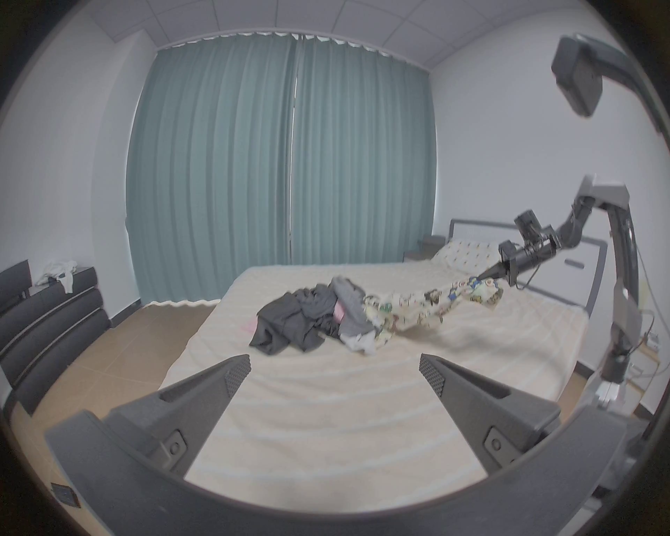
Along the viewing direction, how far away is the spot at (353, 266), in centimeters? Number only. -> 144.2
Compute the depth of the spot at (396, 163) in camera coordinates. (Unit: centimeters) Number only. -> 169.1
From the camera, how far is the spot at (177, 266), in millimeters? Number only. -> 1376
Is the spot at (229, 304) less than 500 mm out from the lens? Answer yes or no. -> No.
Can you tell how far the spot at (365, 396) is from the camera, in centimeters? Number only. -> 34.3
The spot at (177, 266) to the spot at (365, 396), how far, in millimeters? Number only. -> 1885
